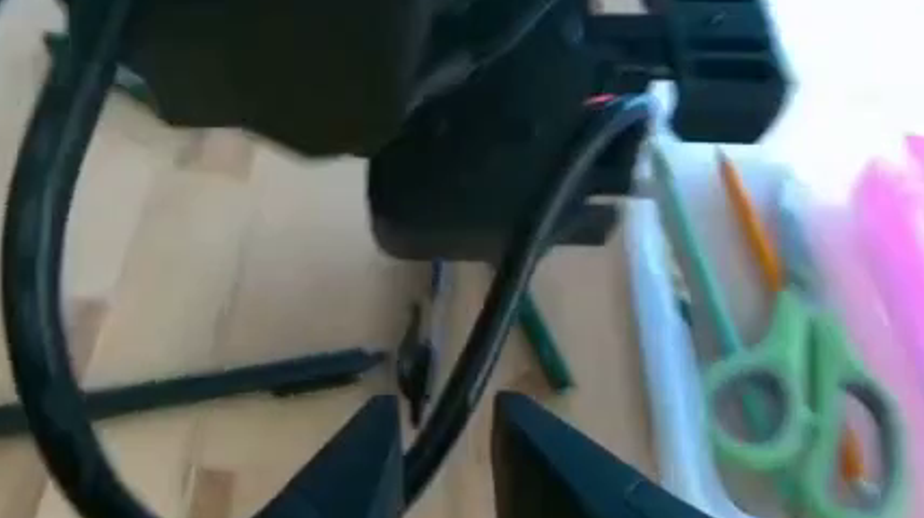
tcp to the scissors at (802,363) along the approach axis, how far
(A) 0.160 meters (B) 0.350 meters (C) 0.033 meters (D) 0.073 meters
A
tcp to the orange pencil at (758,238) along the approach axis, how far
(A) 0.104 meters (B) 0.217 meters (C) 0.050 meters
B
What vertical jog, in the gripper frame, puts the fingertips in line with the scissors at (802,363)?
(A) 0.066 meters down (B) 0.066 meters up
A
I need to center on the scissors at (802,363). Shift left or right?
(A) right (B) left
A
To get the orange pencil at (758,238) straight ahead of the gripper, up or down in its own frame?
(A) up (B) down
B
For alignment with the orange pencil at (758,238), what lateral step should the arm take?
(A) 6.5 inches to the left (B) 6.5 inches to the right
B
